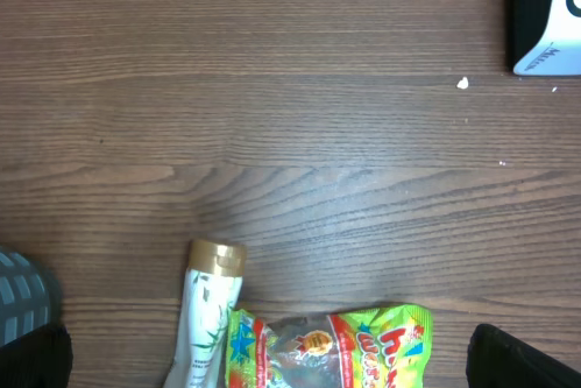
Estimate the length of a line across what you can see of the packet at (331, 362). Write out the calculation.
Actual span ≈ 17.2 cm
Edges: (226, 362), (426, 362)
Apparent span = 426 - 226 = 200 px
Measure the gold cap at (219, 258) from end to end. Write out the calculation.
Actual span ≈ 4.5 cm
Edges: (189, 253), (243, 262)
Apparent span = sqrt((243 - 189)^2 + (262 - 253)^2) = 55 px
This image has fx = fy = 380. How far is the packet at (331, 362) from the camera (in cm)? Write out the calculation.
Depth = focal length * actual span / apparent span = 380 * 17.2 / 200 = 32.7 cm
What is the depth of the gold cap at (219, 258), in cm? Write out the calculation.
Depth = focal length * actual span / apparent span = 380 * 4.5 / 55 = 31.1 cm
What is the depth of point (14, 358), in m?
0.078
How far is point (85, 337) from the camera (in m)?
0.344
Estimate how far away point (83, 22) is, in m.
0.363
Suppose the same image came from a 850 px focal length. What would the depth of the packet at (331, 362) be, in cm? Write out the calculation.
Depth = focal length * actual span / apparent span = 850 * 17.2 / 200 = 73.1 cm
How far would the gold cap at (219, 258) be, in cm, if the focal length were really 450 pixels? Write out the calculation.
Depth = focal length * actual span / apparent span = 450 * 4.5 / 55 = 36.8 cm
